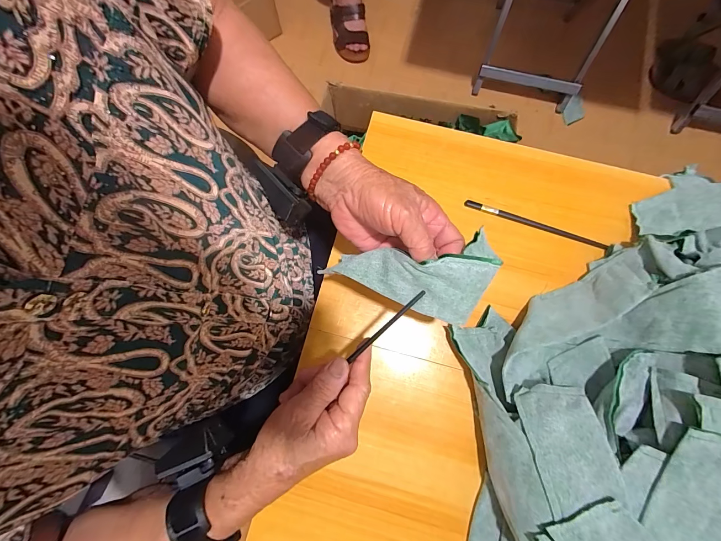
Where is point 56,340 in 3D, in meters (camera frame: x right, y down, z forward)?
(-0.164, 0.038, 0.172)

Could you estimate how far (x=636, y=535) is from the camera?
0.851 ft

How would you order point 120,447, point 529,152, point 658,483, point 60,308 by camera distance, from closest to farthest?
point 60,308, point 120,447, point 658,483, point 529,152

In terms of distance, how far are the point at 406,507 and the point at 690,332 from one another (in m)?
0.325

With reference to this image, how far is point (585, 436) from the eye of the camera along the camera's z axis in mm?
283

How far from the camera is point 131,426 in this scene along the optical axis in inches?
8.93

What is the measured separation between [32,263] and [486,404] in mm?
357

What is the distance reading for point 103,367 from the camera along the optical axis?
0.197m

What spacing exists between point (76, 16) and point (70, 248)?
110mm

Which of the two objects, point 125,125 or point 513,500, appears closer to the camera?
point 125,125

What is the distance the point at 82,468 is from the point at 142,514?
9.5 centimetres

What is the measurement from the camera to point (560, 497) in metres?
0.270

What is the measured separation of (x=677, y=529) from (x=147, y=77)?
50.5 centimetres

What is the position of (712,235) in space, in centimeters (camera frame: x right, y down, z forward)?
(40.2, -4.0, 36.4)

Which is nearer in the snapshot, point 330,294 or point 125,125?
point 125,125

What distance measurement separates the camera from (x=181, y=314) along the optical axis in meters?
0.228

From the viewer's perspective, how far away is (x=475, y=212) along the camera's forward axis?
0.397 meters

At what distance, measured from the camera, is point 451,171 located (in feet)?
1.342

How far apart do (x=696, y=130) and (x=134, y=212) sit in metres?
1.474

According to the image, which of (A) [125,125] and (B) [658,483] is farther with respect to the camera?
(B) [658,483]

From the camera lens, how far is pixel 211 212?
0.756 ft

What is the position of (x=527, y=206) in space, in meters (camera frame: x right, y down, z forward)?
(0.208, -0.080, 0.398)

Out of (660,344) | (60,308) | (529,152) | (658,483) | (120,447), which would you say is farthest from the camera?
(529,152)
